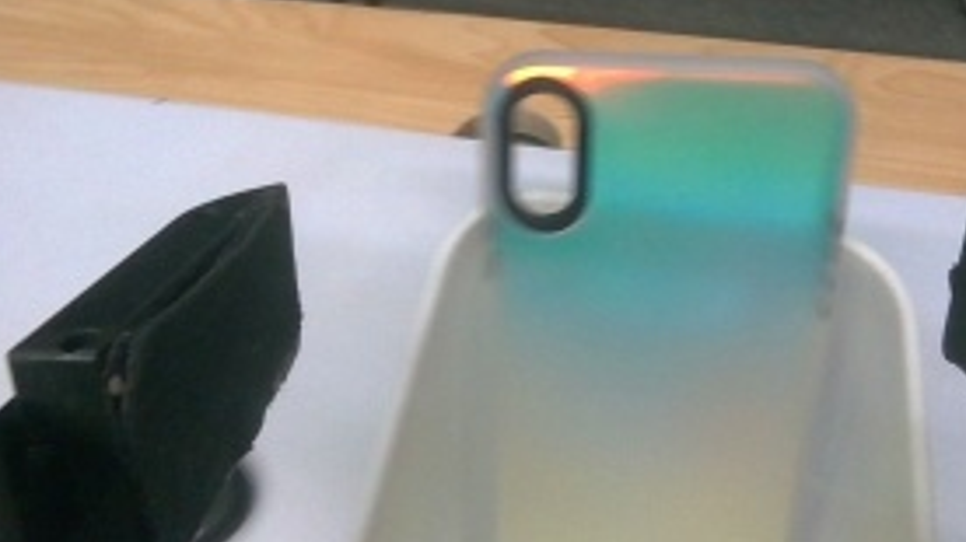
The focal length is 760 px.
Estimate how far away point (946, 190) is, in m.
0.30
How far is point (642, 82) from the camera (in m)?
0.15
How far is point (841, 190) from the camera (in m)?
0.15
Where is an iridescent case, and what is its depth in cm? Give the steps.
Location: (663, 274)
Edges: (496, 327), (825, 335)
Apparent size = √((825 − 496)² + (335 − 327)²) = 329 px
Real size ≈ 7.3 cm
Depth = focal length × real size / apparent size = 760 × 7.3 / 329 = 16.9 cm
